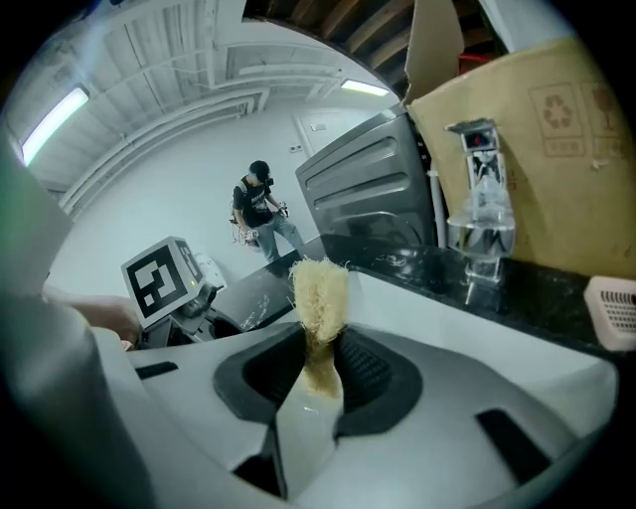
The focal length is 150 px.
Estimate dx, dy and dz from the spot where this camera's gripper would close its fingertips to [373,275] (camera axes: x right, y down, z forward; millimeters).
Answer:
(102, -11, 150)

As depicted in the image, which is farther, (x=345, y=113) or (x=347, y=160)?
(x=345, y=113)

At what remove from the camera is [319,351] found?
91mm

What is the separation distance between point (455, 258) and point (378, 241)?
0.597 feet

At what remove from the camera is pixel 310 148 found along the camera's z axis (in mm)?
2000

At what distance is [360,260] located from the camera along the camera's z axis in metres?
0.300

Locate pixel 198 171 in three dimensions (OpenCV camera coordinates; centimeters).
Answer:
(-157.4, -104.8, 150.5)

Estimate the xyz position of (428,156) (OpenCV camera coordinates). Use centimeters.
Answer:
(26.5, -23.2, 28.1)

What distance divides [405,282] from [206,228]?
7.225 ft

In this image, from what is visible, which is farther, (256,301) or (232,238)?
(232,238)

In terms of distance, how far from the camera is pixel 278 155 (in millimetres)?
1860

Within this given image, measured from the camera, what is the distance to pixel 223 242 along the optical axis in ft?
5.872

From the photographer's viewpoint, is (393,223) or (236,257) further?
(236,257)

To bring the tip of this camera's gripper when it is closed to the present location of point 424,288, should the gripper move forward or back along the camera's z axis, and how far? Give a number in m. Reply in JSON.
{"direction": "forward", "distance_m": 0.067}

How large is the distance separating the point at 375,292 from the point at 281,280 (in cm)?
21.5

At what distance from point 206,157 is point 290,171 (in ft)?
3.853

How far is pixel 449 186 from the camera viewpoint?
17.9cm

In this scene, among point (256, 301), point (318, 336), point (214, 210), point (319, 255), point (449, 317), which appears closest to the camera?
point (318, 336)

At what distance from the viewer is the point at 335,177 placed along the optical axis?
48.0 centimetres

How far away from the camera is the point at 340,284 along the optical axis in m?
0.099

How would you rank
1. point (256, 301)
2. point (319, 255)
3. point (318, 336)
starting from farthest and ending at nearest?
point (319, 255) > point (256, 301) > point (318, 336)

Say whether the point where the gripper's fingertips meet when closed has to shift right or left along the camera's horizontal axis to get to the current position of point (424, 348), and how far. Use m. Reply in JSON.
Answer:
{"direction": "right", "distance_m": 0.057}

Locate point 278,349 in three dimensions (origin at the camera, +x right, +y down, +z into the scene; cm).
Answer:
(-2.1, 5.0, 6.8)

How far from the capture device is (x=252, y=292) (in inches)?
13.92

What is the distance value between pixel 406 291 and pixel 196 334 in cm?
26.8

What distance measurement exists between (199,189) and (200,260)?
0.929 meters

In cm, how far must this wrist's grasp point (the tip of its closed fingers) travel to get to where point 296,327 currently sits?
1.7
